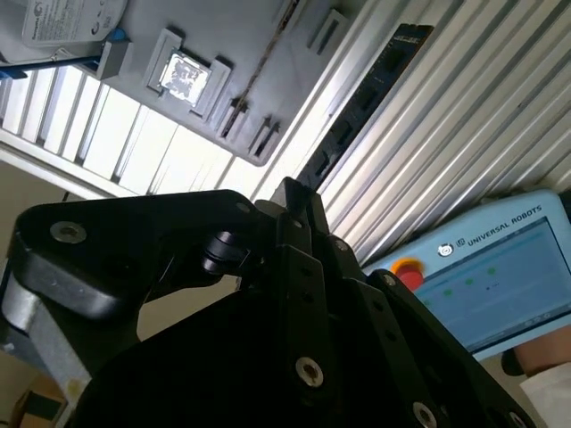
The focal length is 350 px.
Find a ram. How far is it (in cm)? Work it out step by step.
Location: (357, 105)
Edges: (308, 186), (417, 26)
Size in pixels = sqrt((417 - 308)^2 + (186 - 26)^2) = 194 px
Actual size ≈ 7.3 cm
Depth = focal length * actual size / size in pixels = 350 * 7.3 / 194 = 13.2 cm
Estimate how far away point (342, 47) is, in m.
0.318
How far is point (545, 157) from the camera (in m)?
0.371
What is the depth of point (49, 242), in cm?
6.6
